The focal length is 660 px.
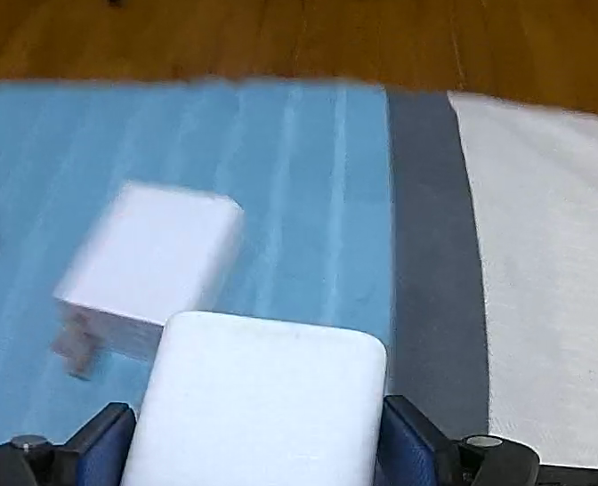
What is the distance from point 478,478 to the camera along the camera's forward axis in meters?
0.083

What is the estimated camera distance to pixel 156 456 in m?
0.118

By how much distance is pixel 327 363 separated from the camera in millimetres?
129

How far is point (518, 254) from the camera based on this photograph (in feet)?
0.769

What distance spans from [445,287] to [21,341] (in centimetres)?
15.2

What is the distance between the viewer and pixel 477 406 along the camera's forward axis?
193 mm

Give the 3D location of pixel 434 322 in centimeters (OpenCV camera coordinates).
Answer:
(4.5, 2.6, 21.4)

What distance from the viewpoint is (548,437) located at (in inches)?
7.30

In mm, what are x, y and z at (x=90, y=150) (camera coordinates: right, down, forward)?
(-96, -43, 293)

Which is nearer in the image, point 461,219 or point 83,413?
point 83,413

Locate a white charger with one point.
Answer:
(151, 276)

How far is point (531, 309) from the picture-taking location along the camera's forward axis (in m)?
0.217

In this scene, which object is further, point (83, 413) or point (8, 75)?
point (8, 75)

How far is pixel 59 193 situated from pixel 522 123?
213 millimetres

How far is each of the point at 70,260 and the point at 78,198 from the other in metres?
0.036

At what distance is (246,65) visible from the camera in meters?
1.052

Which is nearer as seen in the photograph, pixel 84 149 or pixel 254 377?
pixel 254 377

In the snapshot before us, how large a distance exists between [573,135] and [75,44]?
3.307ft
